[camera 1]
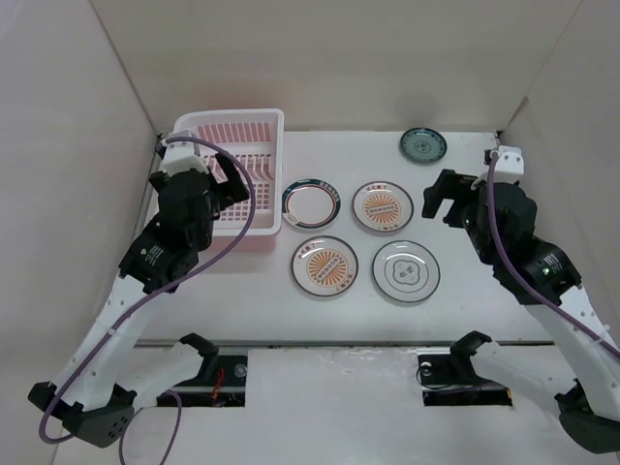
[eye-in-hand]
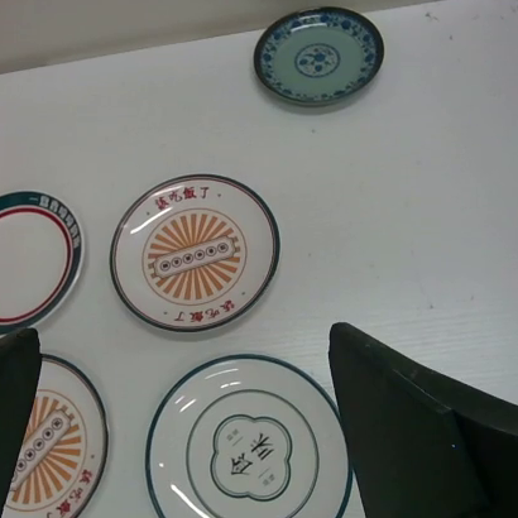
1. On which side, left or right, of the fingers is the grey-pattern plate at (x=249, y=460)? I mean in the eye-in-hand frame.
Right.
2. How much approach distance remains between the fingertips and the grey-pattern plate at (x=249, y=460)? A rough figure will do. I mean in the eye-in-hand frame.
7cm.
